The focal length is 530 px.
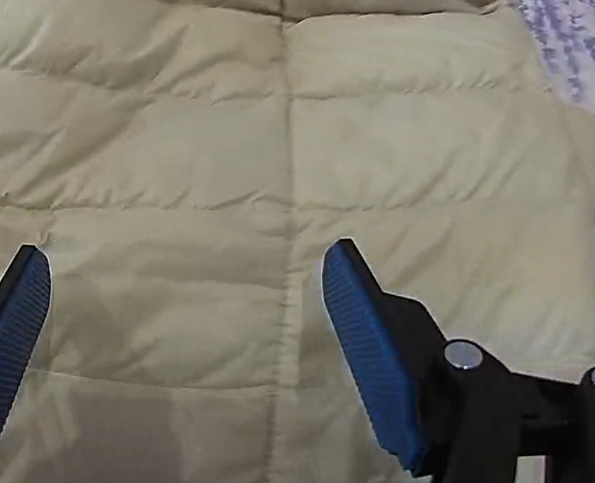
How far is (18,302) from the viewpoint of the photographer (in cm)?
9.1

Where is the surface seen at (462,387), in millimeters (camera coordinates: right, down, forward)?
(27, 24, 80)

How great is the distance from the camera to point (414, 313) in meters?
0.097

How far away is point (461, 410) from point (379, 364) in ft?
0.065

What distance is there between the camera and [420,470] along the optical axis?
7.7 cm

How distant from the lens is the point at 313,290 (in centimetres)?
14.8

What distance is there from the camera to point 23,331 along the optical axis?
94 mm

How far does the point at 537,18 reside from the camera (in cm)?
24.9

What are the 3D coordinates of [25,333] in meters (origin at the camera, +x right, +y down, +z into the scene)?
(-0.052, 0.021, 0.094)

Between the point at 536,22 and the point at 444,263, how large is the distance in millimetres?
176

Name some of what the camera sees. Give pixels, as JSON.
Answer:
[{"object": "jacket", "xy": [103, 144]}]

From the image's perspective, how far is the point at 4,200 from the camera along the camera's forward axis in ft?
0.464

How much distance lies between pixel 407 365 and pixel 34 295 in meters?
0.074

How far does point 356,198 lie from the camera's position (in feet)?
0.520
